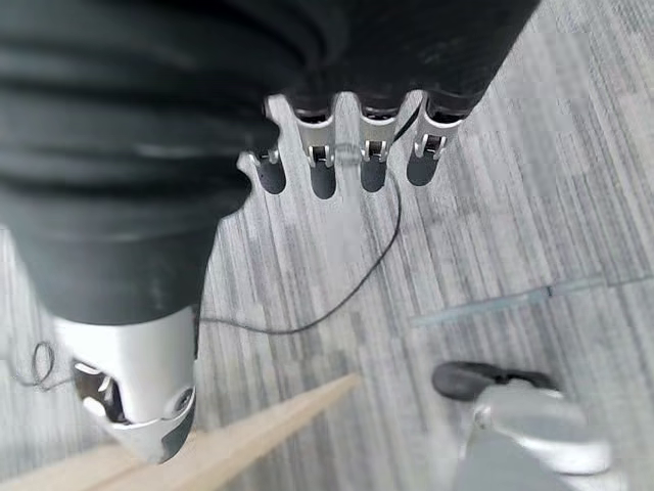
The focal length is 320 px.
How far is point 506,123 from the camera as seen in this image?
58.5 cm

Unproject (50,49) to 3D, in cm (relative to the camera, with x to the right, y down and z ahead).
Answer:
(-2.9, -2.4, 3.6)

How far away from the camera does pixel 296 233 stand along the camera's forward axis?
708 millimetres

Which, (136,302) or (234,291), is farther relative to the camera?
(234,291)

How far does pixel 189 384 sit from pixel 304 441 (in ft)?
2.119

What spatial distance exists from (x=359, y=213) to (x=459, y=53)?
0.594 meters

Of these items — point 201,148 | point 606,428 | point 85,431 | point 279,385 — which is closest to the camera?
point 201,148

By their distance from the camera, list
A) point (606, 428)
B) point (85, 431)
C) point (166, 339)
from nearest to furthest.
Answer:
point (166, 339) → point (606, 428) → point (85, 431)

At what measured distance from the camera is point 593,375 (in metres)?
0.494

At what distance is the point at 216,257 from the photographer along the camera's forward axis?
786mm

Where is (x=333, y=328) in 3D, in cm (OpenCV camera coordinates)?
(4.3, 13.8, 65.4)

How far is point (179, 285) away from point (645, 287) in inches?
27.02

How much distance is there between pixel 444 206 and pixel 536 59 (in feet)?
1.009

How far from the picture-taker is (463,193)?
1.948 ft

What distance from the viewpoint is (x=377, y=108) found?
13.2 cm

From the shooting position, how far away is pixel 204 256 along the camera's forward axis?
0.067 metres

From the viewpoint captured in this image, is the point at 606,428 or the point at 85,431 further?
the point at 85,431

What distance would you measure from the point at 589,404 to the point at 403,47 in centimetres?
64.2

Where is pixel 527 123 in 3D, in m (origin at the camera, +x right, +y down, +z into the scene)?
(0.385, -0.247, 0.574)

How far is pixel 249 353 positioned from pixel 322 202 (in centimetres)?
37.3

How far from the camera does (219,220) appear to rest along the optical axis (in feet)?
0.221

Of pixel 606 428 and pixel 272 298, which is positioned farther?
pixel 272 298

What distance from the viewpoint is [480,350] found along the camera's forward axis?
1.813ft
